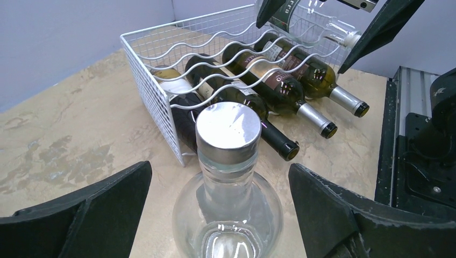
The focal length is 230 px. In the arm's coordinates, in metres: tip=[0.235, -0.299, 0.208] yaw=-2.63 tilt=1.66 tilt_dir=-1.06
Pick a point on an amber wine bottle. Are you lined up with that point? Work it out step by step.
Amber wine bottle: pixel (315, 74)
Going straight down, the gripper lands at: (219, 168)
Offset right in the picture ≈ 0.172 m
Offset up in the picture ≈ 0.319 m
Picture right, in the arm's axes = (cos(yaw), sin(yaw)) = (cos(-2.63), sin(-2.63)) = (-0.872, -0.490)
Picture up, in the arm's axes = (-sin(yaw), cos(yaw)) = (0.490, -0.872)
Move = offset right · picture right + offset up · picture up = 0.172 · (-0.872, -0.490) + 0.319 · (0.490, -0.872) = (0.006, -0.362) m
New position = tip + move = (0.235, -0.299) + (0.006, -0.362) = (0.241, -0.661) m
Distance to move = √(0.006² + (-0.362)²) = 0.362 m
Lined up (within 0.02 m)? 0.362 ≥ 0.02, so no
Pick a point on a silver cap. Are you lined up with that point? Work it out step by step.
Silver cap: pixel (228, 123)
Going straight down, the gripper lands at: (219, 168)
Offset right in the picture ≈ 0.006 m
Offset up in the picture ≈ -0.005 m, after correcting for the viewing angle (in raw pixels, the point is above the landing spot)
Picture right, in the arm's axes = (cos(yaw), sin(yaw)) = (cos(-2.63), sin(-2.63)) = (-0.872, -0.490)
Picture up, in the arm's axes = (-sin(yaw), cos(yaw)) = (0.490, -0.872)
Move = offset right · picture right + offset up · picture up = 0.006 · (-0.872, -0.490) + (-0.005) · (0.490, -0.872) = (-0.008, 0.001) m
New position = tip + move = (0.235, -0.299) + (-0.008, 0.001) = (0.227, -0.298) m
Distance to move = √((-0.008)² + 0.001²) = 0.008 m
Lined up (within 0.02 m)? 0.008 < 0.02, so yes
